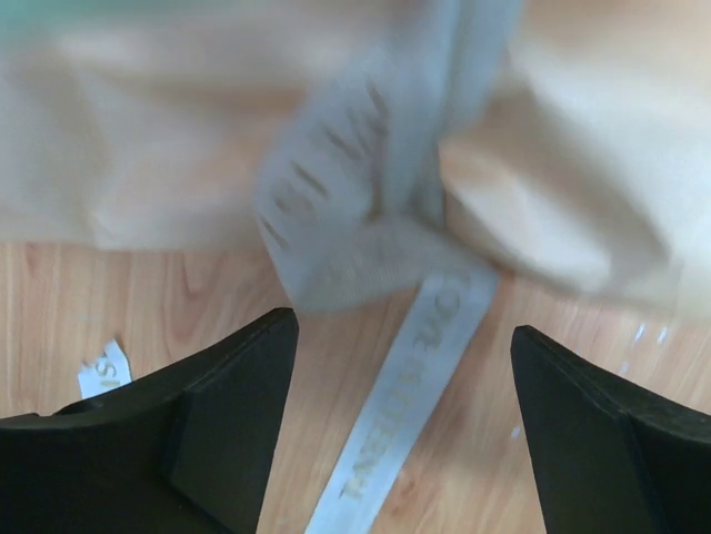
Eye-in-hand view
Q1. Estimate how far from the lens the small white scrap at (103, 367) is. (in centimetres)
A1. 21.3 centimetres.

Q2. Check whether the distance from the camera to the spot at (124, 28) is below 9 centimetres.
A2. Nope.

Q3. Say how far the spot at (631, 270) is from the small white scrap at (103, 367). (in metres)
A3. 0.206 metres.

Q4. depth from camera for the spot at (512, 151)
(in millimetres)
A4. 101 millimetres.

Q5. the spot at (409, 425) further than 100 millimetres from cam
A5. Yep.

